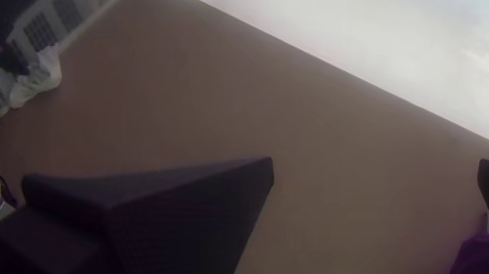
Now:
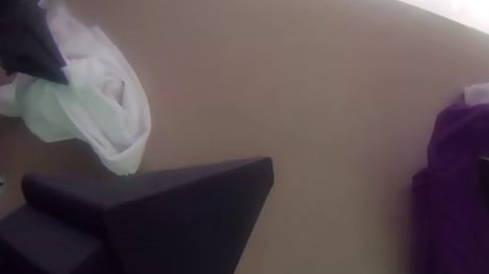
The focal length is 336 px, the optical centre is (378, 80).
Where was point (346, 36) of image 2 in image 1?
[381, 150]
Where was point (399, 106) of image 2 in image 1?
[426, 223]
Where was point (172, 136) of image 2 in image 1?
hidden
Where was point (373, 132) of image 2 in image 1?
[400, 245]
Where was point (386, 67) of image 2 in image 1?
[416, 184]
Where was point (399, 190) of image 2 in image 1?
out of view
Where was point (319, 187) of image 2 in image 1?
out of view
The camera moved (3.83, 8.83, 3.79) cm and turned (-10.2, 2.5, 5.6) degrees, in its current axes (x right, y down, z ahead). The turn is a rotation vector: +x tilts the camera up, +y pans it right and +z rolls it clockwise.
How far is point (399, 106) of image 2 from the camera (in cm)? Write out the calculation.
Match in image 1: (426, 223)
Lens distortion: too large to triangulate
Depth by eye ≈ 48.4 cm
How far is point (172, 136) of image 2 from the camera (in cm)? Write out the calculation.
Match in image 1: hidden, so can't triangulate
Depth by eye ≈ 40.5 cm
